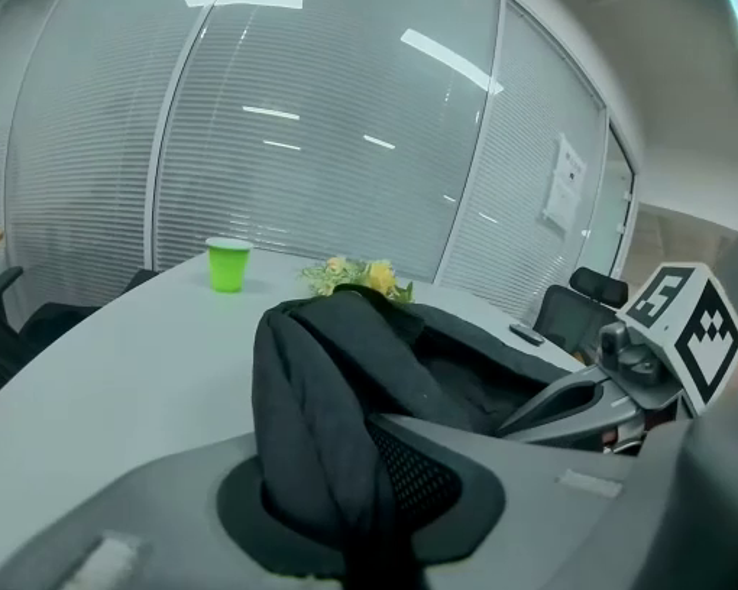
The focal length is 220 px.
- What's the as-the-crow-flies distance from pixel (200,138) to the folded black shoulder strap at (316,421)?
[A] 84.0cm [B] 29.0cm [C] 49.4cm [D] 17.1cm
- [A] 84.0cm
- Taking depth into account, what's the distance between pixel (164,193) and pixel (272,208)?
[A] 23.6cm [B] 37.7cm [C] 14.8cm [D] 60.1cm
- [B] 37.7cm
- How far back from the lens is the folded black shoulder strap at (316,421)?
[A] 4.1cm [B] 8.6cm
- [B] 8.6cm
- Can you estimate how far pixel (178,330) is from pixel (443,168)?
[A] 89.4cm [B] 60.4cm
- [A] 89.4cm
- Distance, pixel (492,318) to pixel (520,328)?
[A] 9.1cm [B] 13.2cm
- [A] 9.1cm
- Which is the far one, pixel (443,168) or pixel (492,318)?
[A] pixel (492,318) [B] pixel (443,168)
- [B] pixel (443,168)
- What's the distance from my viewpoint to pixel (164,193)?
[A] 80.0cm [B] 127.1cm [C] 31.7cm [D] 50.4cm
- [D] 50.4cm
